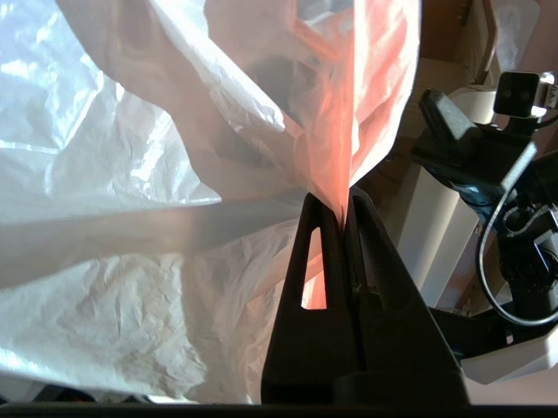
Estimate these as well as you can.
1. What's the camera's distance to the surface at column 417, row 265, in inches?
26.6in.
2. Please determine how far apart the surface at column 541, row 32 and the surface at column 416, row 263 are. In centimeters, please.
54.8cm.
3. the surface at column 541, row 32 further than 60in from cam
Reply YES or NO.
NO.
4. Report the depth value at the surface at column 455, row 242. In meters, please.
0.645m.
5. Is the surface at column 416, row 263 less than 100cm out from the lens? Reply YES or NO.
YES.
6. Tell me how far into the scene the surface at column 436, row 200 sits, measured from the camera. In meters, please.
0.575m.
